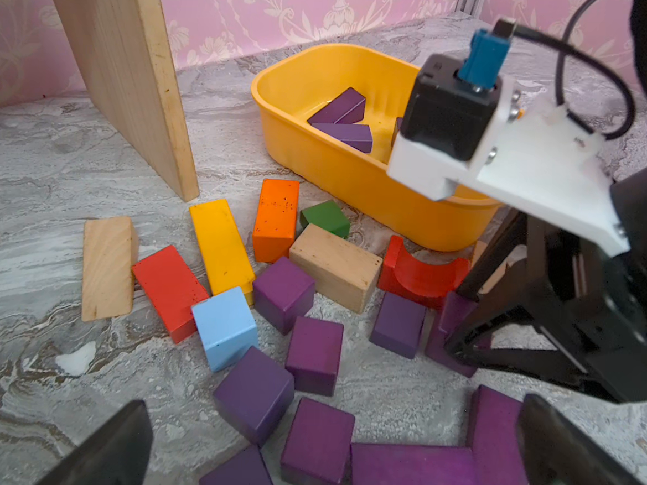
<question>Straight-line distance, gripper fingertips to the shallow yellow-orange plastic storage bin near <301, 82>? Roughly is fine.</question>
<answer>35 cm in a straight line.</answer>
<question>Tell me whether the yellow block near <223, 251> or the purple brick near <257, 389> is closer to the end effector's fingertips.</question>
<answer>Looks like the purple brick.</answer>
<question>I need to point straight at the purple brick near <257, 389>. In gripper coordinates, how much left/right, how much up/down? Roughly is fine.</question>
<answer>The gripper should go 4 cm to the left and 8 cm down.</answer>
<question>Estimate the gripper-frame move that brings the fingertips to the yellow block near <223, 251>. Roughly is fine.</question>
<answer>In the end effector's own frame, reaching the yellow block near <223, 251> takes a move of 8 cm to the left, 6 cm down and 16 cm forward.</answer>
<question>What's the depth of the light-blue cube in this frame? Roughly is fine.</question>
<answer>Its depth is about 21 cm.</answer>
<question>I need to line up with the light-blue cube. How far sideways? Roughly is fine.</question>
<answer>Just about 6 cm to the left.</answer>
